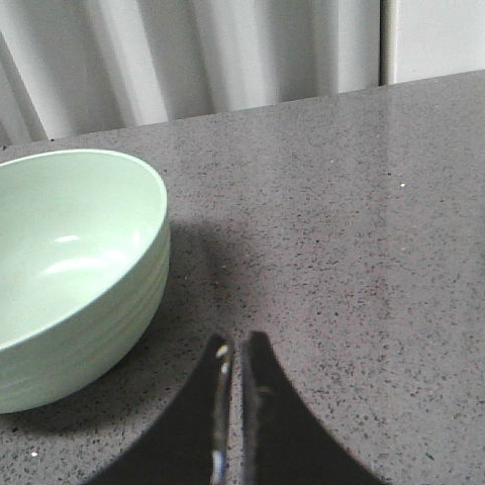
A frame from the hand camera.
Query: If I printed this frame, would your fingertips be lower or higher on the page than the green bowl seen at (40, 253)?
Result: Lower
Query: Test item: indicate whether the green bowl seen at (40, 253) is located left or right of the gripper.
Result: Left
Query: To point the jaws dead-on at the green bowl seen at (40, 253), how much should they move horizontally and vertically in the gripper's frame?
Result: Left 0.148 meters, down 0.080 meters
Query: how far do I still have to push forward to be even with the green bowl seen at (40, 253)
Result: 0.258 meters
